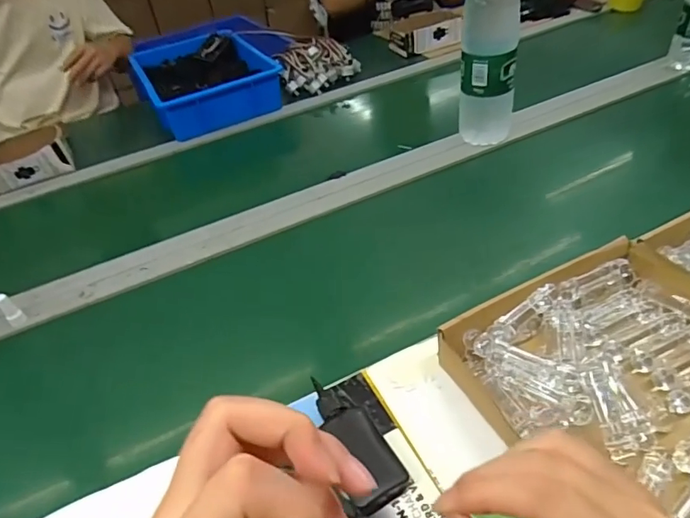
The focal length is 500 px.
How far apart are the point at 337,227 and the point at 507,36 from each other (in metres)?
0.463

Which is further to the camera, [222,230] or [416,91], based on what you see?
[416,91]

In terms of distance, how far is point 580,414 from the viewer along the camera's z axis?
44.0 centimetres

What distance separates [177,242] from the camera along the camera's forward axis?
2.508ft

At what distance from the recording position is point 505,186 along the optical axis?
3.156 ft

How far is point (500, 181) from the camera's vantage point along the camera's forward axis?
0.951 m

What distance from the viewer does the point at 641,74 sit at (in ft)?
3.527

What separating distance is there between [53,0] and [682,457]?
1516 millimetres

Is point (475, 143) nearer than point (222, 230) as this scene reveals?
No

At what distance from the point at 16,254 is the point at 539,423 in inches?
38.82

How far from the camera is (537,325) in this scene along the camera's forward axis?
551 mm

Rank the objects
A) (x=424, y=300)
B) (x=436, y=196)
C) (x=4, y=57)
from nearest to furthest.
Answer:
(x=436, y=196) < (x=424, y=300) < (x=4, y=57)

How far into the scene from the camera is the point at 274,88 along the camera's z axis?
1088 millimetres

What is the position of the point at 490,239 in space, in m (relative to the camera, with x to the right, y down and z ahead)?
(0.304, -0.040, 1.039)

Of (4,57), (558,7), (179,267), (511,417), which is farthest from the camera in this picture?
(558,7)

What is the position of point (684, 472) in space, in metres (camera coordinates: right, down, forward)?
(0.291, 0.183, 0.427)

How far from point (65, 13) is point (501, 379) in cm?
136.0

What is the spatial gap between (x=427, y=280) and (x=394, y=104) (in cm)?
63.7

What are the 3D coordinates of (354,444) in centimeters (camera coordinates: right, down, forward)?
(0.9, 17.7, 47.4)

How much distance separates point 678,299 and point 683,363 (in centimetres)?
7.2

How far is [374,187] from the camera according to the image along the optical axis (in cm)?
88.9

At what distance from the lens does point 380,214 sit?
40.07 inches

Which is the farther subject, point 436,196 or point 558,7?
point 558,7
